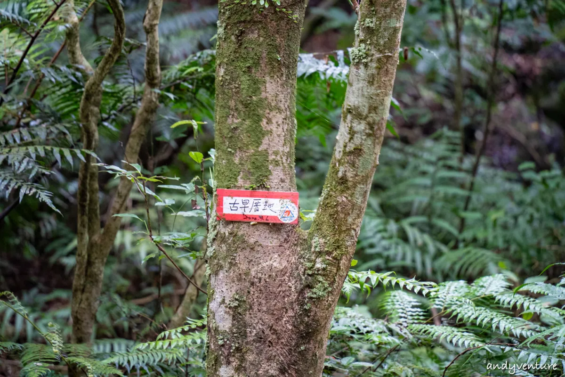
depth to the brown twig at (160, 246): 112.6 cm.
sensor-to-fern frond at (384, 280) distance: 113.9 cm.
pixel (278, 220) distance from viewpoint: 96.9 cm.
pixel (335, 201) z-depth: 94.9 cm.
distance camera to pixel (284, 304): 95.8 cm.
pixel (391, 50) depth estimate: 93.1 cm.
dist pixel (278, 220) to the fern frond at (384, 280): 31.4 cm.
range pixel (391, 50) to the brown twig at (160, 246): 60.6 cm.
